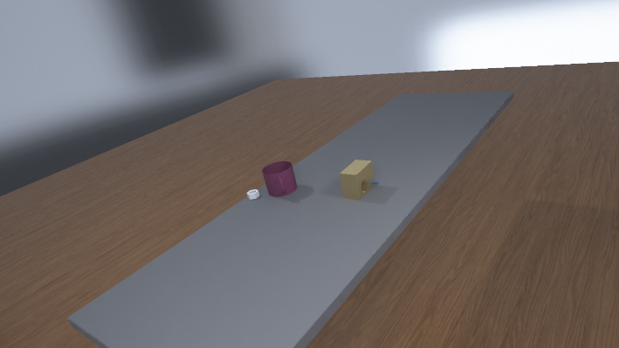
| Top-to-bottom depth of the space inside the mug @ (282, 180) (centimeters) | 7 |
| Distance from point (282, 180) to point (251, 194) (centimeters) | 13 |
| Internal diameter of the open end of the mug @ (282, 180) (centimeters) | 9 |
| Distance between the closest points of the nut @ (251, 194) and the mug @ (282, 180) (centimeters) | 3 |
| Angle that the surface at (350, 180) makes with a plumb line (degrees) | 0 |
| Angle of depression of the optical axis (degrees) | 23 |
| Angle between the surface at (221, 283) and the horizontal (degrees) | 0 |
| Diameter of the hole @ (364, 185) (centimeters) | 4 |
